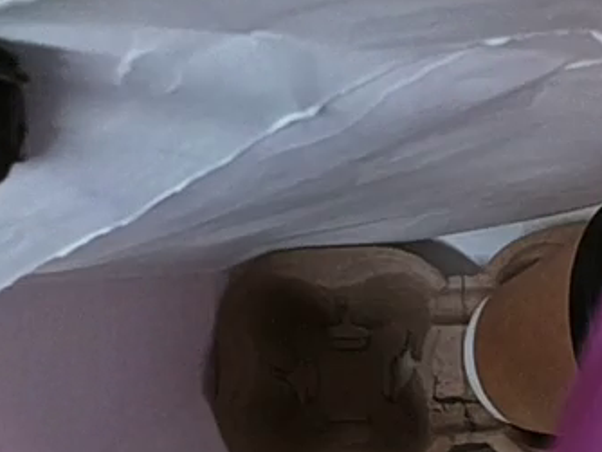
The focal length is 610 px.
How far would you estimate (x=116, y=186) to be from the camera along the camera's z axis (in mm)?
84

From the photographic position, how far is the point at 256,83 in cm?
7.3

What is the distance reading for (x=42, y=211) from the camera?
0.08m

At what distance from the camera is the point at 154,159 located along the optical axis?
8.1 centimetres

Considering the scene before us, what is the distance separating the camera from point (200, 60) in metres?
0.07

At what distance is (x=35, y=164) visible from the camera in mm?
74

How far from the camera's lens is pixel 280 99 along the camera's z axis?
77mm

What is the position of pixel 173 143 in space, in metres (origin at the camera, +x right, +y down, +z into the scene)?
(-0.017, -0.011, 0.079)

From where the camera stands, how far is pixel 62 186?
80mm

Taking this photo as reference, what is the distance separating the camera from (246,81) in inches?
2.83

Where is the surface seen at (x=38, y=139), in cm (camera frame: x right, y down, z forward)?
(-3.2, -1.0, 6.9)

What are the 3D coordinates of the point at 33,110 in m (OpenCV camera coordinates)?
(-0.030, -0.013, 0.064)
